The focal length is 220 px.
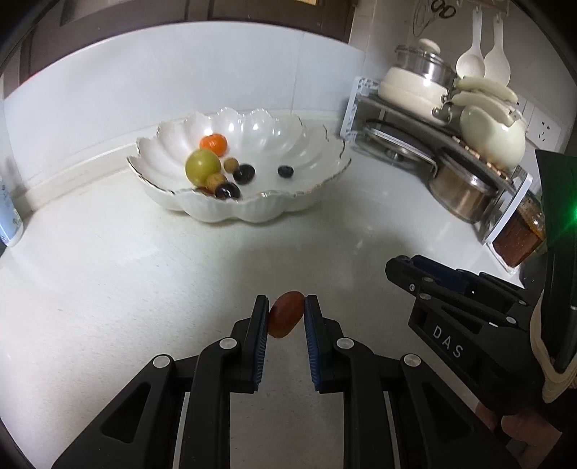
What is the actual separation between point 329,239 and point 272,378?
0.16m

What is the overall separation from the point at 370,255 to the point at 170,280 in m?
0.21

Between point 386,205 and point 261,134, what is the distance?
245 mm

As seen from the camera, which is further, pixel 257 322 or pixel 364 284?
pixel 364 284

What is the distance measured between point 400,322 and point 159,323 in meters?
0.22

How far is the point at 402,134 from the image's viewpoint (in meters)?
0.49

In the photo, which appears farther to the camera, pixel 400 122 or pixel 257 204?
pixel 400 122

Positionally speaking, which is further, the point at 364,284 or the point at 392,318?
the point at 364,284

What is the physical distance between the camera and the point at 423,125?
11.93 inches

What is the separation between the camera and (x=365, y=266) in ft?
0.75

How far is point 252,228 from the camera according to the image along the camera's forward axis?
0.800 ft

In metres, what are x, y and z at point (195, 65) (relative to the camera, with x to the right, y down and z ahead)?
(-0.151, -0.301, 0.257)

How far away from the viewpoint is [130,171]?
0.30 meters

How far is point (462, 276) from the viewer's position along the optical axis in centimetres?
12.6

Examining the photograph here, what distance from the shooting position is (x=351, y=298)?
0.653ft

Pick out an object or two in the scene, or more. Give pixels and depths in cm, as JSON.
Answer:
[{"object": "scalloped white bowl", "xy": [252, 213], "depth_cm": 19.8}, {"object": "white counter", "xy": [144, 274], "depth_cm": 18.4}, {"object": "green round fruit", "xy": [202, 166], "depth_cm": 24.7}, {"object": "reddish-brown oval fruit", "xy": [285, 319], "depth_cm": 11.5}]

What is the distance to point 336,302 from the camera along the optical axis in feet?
0.64

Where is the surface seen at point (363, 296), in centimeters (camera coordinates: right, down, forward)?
(7.5, 4.9, 20.2)
